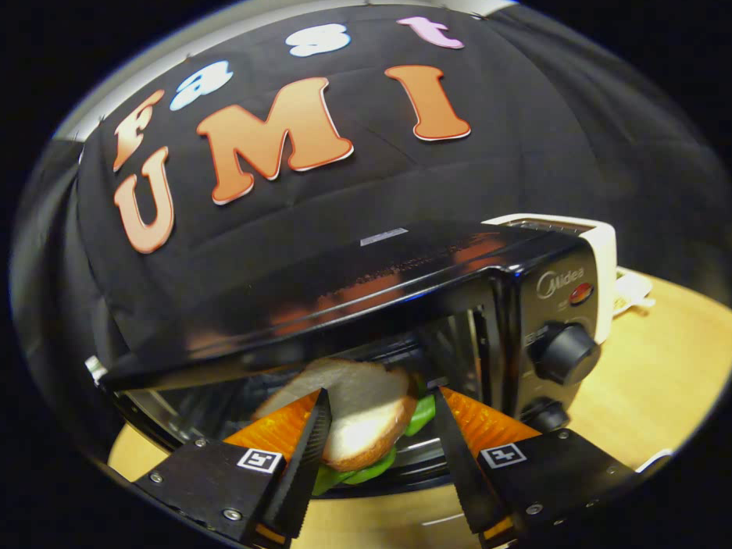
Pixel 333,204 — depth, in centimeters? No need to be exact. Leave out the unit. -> 49
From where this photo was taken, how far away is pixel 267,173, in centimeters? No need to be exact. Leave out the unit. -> 47
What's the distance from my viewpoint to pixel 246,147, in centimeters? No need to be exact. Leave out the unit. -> 45
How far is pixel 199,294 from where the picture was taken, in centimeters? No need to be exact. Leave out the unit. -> 52
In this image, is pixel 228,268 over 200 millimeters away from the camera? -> yes
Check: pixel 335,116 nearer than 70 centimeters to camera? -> yes
